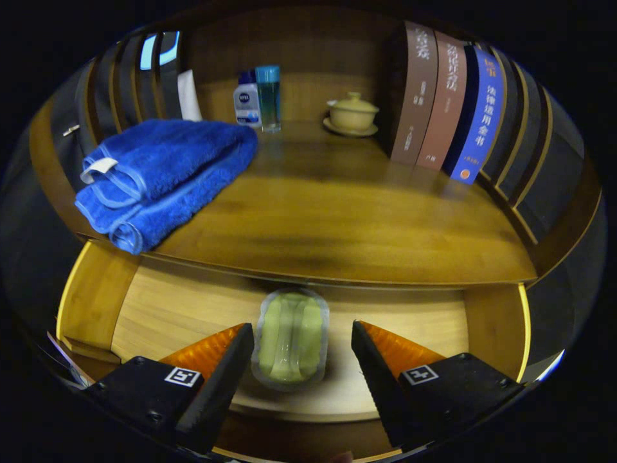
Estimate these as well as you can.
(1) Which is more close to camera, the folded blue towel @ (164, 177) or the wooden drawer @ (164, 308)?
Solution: folded blue towel
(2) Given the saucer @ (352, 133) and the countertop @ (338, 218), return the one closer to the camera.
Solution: countertop
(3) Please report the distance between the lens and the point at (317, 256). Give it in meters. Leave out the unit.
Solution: 0.143
